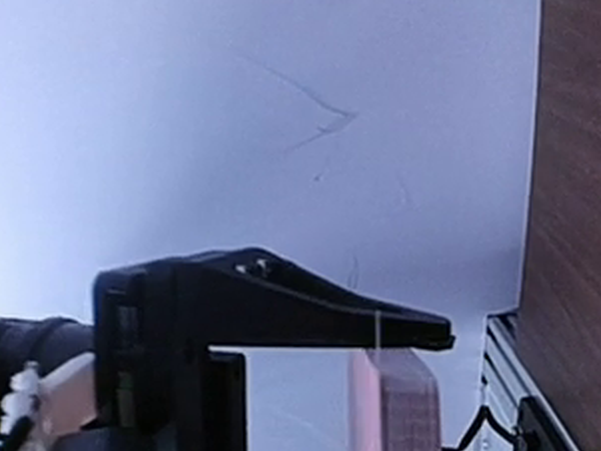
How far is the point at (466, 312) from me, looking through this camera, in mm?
648 millimeters

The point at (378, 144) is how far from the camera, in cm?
57.9 centimeters

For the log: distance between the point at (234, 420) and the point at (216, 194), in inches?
14.9 inches

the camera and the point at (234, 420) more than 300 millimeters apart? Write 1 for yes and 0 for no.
0

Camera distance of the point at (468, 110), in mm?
563 millimeters

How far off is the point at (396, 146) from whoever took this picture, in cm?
57.8 centimeters

